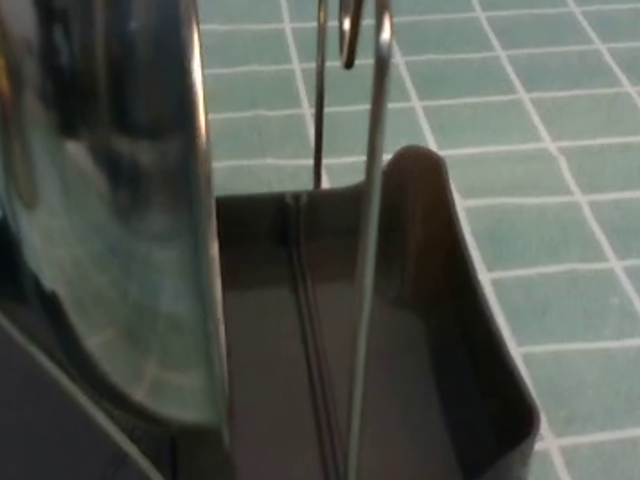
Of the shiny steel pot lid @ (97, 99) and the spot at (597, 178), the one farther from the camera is the spot at (597, 178).
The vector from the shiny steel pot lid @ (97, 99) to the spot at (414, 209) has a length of 22.1 cm.
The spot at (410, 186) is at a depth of 40.1 cm.
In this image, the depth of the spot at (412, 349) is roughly 36.6 cm.
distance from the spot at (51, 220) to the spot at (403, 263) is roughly 20.4 cm
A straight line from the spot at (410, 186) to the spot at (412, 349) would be 6.7 cm long.
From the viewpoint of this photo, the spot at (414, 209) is 40.0 cm away.
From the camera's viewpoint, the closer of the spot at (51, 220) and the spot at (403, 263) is the spot at (51, 220).
